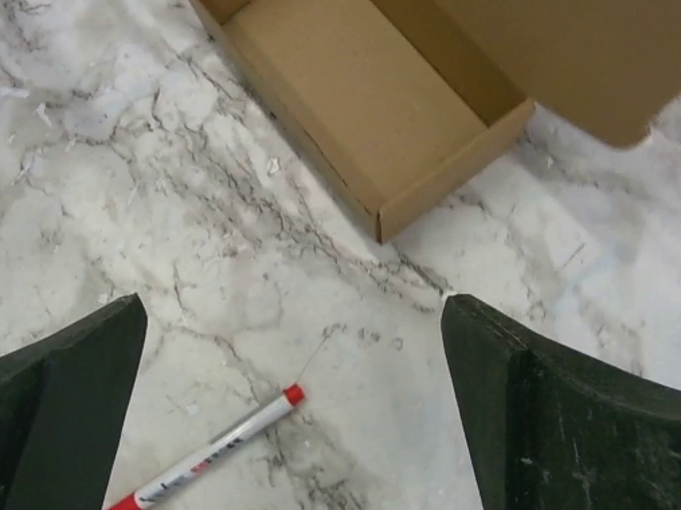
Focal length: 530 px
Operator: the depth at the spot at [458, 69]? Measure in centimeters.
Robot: Approx. 28.2 centimeters.
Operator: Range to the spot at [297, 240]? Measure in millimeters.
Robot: Approx. 293 millimeters.
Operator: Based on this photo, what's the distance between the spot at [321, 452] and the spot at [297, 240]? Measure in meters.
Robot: Approx. 0.112 meters.
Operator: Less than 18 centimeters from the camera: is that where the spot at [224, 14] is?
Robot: No.
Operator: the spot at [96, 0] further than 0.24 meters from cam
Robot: Yes.
